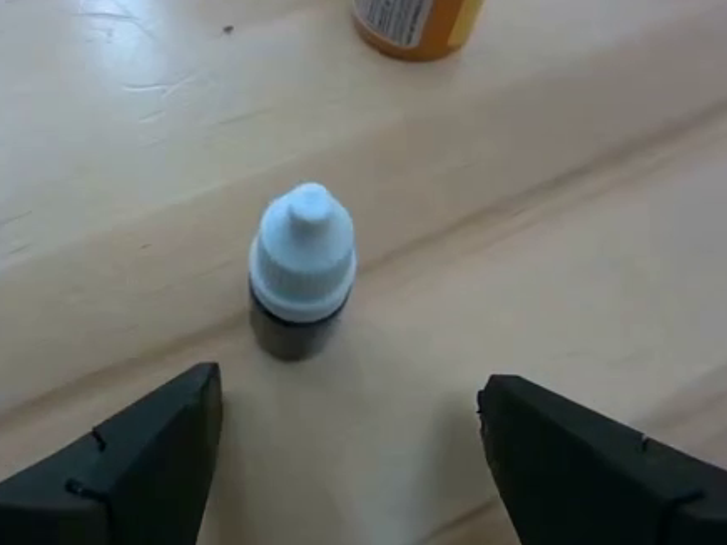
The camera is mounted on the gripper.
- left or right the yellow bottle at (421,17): right
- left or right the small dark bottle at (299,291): left
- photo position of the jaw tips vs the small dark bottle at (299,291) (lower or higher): lower
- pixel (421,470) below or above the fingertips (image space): below
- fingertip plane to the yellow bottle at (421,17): 2.0 in
